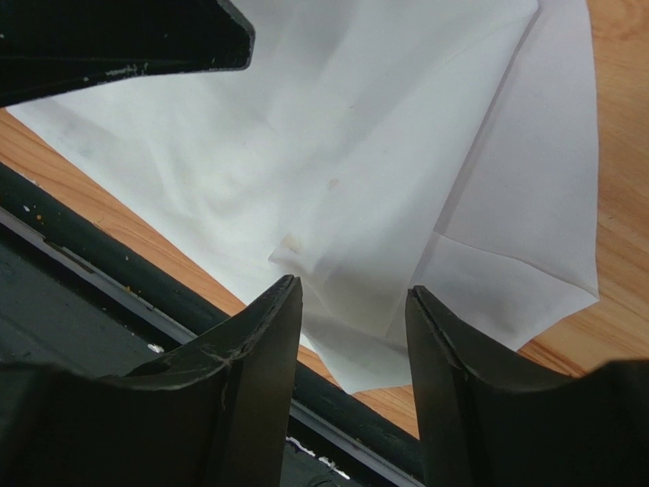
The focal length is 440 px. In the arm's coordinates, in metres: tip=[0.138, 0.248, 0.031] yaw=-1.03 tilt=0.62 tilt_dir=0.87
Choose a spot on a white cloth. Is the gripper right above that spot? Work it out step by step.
White cloth: at (340, 166)
Going straight down, the gripper lands at: (363, 273)
Error right in the image: about -0.009 m
Error up in the image: about 0.040 m
Image right, in the arm's axes = (cos(yaw), sin(yaw)) = (cos(-1.03), sin(-1.03)) = (0.515, -0.857)
Image up, in the arm's axes = (-sin(yaw), cos(yaw)) = (0.857, 0.515)
Move = error right * image right + error up * image up = -0.009 * (0.515, -0.857) + 0.040 * (0.857, 0.515) = (0.030, 0.028) m
Goal = tip + move = (0.138, 0.248) + (0.030, 0.028) = (0.168, 0.276) m
Distance to move = sqrt(0.030^2 + 0.028^2) = 0.041 m
Lined up (within 0.02 m)? 0.041 >= 0.02, so no
